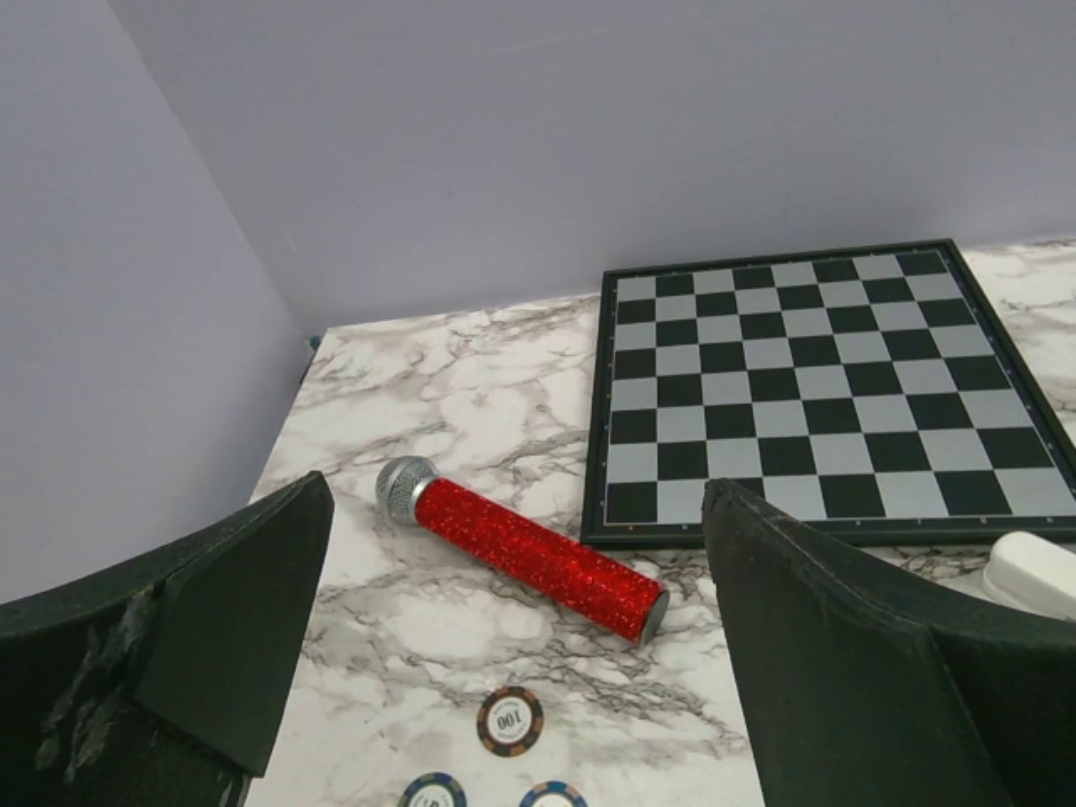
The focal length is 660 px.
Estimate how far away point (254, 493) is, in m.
0.565
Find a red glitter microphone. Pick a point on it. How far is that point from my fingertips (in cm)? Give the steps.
Where the fingertips would meet: pixel (514, 494), depth ≈ 14.9 cm
Red glitter microphone: pixel (528, 545), depth ≈ 42.7 cm
Forward = object depth - fingertip depth = 42.7 - 14.9 = 27.8 cm
Right of the fingertips ≈ -0.3 cm
Down from the fingertips ≈ 6.8 cm
Straight-line distance = √(forward² + right² + down²) = √(27.8² + (-0.3)² + 6.8²) = 28.6 cm
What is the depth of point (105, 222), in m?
0.486
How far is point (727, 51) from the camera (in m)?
0.511
